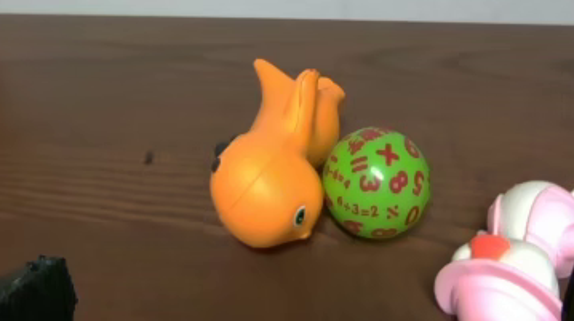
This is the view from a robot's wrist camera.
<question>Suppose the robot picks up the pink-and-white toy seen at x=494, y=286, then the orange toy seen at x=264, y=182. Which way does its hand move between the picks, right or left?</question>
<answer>left</answer>
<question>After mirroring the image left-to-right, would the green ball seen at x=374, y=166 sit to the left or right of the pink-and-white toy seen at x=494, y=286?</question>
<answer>right</answer>
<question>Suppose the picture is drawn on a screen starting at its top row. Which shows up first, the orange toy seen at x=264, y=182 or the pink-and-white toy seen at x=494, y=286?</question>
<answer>the orange toy</answer>
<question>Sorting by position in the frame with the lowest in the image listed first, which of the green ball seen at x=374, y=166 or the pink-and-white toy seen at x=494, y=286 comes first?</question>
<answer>the pink-and-white toy</answer>
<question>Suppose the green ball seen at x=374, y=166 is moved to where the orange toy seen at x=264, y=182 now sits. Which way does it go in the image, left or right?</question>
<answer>left</answer>
